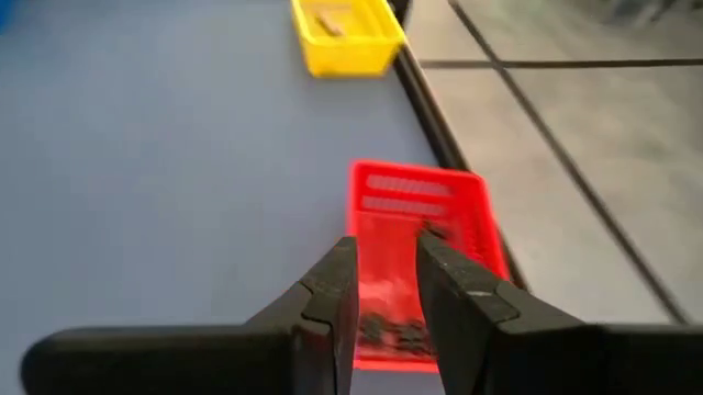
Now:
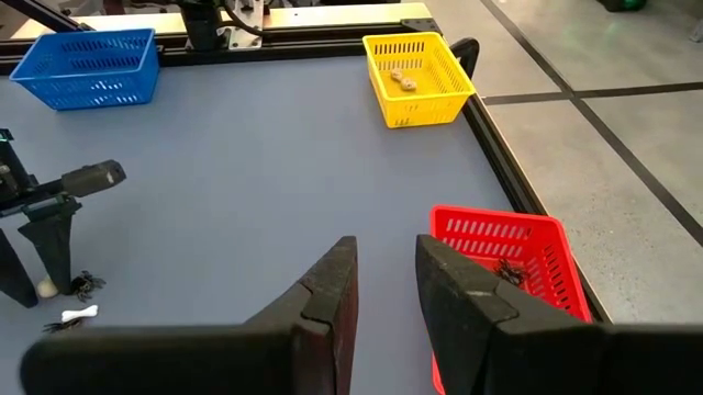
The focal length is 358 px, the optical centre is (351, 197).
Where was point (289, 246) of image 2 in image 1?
[189, 205]
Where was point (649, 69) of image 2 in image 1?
[564, 45]
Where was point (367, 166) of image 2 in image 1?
[285, 116]
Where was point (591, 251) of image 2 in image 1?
[505, 213]
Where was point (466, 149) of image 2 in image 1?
[394, 103]
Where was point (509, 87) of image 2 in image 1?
[440, 51]
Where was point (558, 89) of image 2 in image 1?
[485, 57]
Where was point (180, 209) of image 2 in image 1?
[44, 159]
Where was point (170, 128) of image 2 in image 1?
[32, 57]
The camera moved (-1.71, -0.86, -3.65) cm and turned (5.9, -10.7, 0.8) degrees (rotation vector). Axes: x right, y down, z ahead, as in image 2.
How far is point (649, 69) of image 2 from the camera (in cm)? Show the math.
Same point in image 1: (564, 45)
Lens distortion: small
Without the rotation = (564, 45) rotated by (-5.9, 10.7, -0.8) degrees = (653, 65)
Parallax in x = 653 − 649 = 4 px, too small to triangulate
Estimated depth ≈ 204.8 cm
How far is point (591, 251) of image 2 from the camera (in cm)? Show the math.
Same point in image 1: (505, 213)
Lens distortion: small
Without the rotation = (505, 213) rotated by (-5.9, 10.7, -0.8) degrees = (595, 251)
Parallax in x = 595 − 591 = 4 px, too small to triangulate
Estimated depth ≈ 125.9 cm
